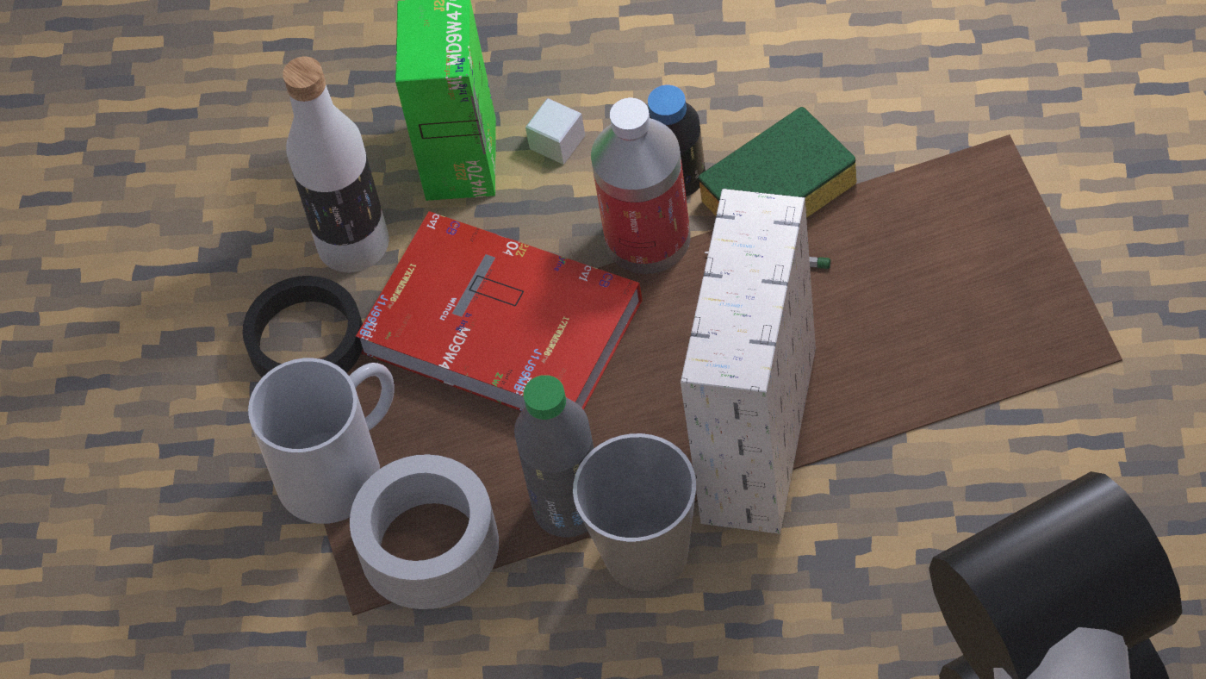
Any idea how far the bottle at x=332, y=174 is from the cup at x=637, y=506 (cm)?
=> Approximately 35 cm
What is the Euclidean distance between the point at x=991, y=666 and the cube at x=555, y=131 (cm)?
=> Approximately 77 cm
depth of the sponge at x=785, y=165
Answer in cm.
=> Approximately 245 cm
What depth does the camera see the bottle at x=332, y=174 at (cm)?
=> Approximately 237 cm
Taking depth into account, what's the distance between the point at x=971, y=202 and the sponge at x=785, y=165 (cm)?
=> Approximately 15 cm
